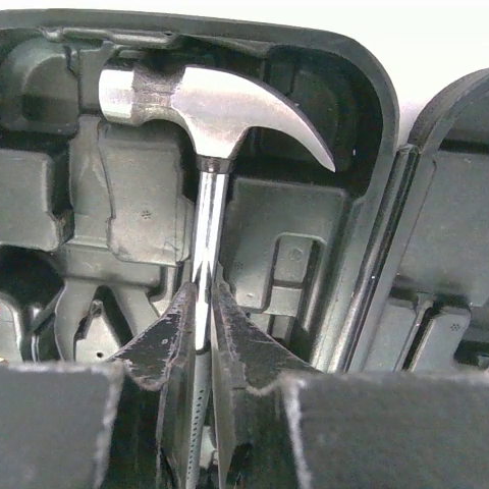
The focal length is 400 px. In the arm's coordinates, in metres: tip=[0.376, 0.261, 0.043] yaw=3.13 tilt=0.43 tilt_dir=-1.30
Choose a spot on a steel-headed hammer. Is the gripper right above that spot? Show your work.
Steel-headed hammer: pixel (215, 107)
Spot straight below the gripper: (202, 289)
Gap right in the picture ≈ 0.004 m
Gap up in the picture ≈ 0.065 m
Picture right, in the arm's axes = (cos(yaw), sin(yaw)) = (cos(3.13), sin(3.13)) = (-1.000, 0.012)
Picture up, in the arm's axes = (-sin(yaw), cos(yaw)) = (-0.012, -1.000)
Move = gap right * picture right + gap up * picture up = 0.004 * (-1.000, 0.012) + 0.065 * (-0.012, -1.000) = (-0.005, -0.065) m
Goal = tip + move = (0.376, 0.261) + (-0.005, -0.065) = (0.371, 0.196) m
Distance to move = sqrt((-0.005)^2 + (-0.065)^2) = 0.065 m
Lined up (within 0.02 m)? 0.065 >= 0.02, so no
